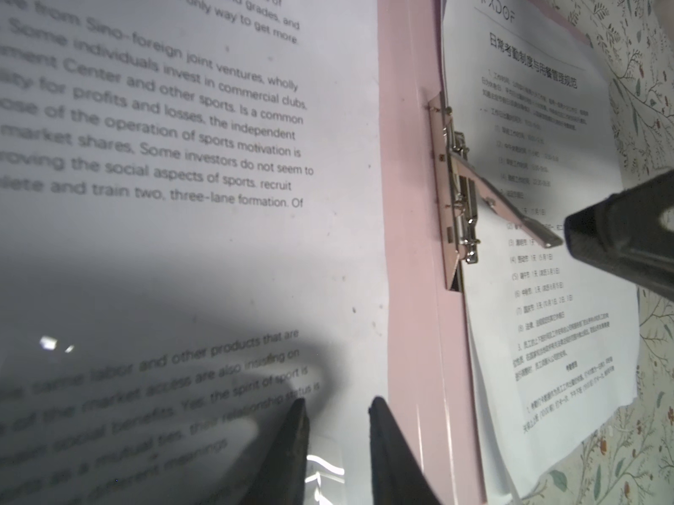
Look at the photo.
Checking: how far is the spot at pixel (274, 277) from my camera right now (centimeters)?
10.0 centimeters from the camera.
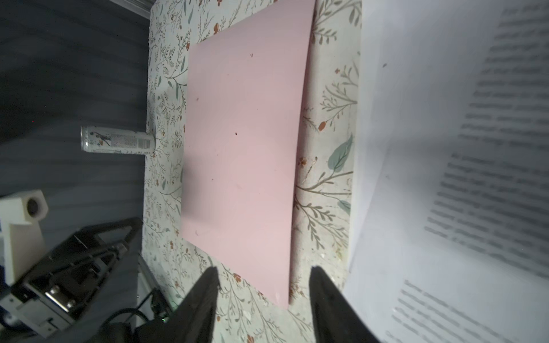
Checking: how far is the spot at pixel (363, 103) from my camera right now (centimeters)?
14.9 centimeters from the camera.
